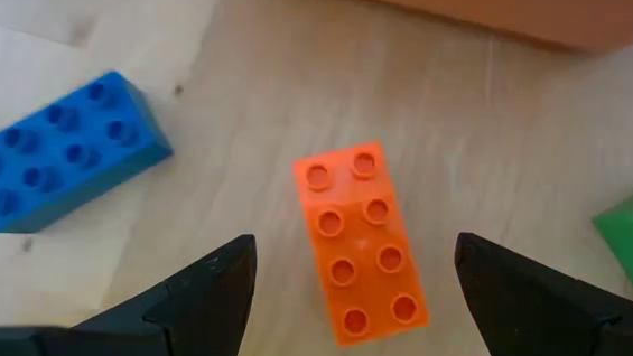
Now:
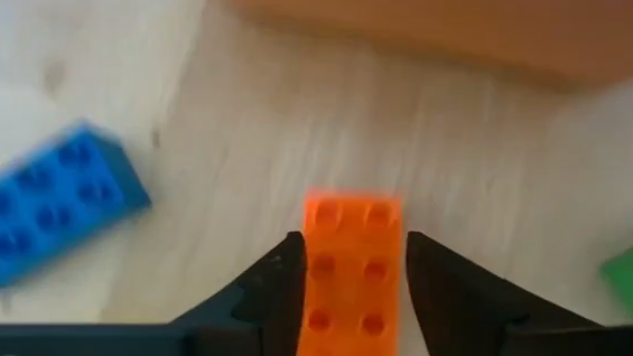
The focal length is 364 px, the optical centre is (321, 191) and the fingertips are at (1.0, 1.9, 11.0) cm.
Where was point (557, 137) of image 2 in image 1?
[555, 99]
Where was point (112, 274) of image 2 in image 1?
[133, 221]
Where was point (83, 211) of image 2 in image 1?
[109, 152]
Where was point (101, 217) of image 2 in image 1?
[127, 158]
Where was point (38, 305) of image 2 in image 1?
[59, 247]
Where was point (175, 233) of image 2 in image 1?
[194, 183]
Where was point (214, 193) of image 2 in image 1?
[233, 146]
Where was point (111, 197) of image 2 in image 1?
[136, 142]
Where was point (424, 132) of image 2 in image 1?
[431, 96]
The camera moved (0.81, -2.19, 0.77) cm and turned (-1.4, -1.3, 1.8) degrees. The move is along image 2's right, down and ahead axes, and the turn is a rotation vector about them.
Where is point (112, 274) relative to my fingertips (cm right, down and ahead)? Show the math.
In image 1: (133, 221)
Lens distortion: small
Without the rotation = (133, 221) rotated by (1.4, 1.3, -1.8) degrees = (145, 217)
Shift in y = 217 − 274 = -57 px
Pixels from centre = 217 − 191 = 26 px
Depth = (focal length × move down − pixels from centre × move ahead) / shift = (364 × (-2.19) − 26 × 0.77) / (-57) = (-797.16 − 20.02) / (-57) = -817.18 / (-57) = 14.3 cm
Right of the camera = (x − centre x) × depth / focal length = (112 − 321) × 14.3 / 364 = -8.2 cm
Down from the camera = (y − centre y) × depth / focal length = (274 − 191) × 14.3 / 364 = 3.3 cm
Offset = (right, down, depth) − fingertips = (-8.2, 3.3, 14.3) − (1.0, 1.9, 11.0) = (-9.2, 1.4, 3.3) cm
Between the fingers? no
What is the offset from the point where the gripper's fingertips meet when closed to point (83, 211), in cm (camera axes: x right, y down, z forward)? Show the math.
In image 1: (109, 152)
Lens distortion: small
Without the rotation = (109, 152) rotated by (1.4, 1.3, -1.8) degrees = (118, 150)
Shift in y = 150 − 211 = -61 px
Pixels from centre = 150 − 191 = -41 px
Depth = (focal length × move down − pixels from centre × move ahead) / shift = (364 × (-2.19) − (-41) × 0.77) / (-61) = (-797.16 − (-31.57)) / (-61) = -765.59 / (-61) = 12.6 cm
Right of the camera = (x − centre x) × depth / focal length = (83 − 321) × 12.6 / 364 = -8.2 cm
Down from the camera = (y − centre y) × depth / focal length = (211 − 191) × 12.6 / 364 = 0.7 cm
Offset = (right, down, depth) − fingertips = (-8.2, 0.7, 12.6) − (1.0, 1.9, 11.0) = (-9.2, -1.2, 1.6) cm
Between the fingers? no
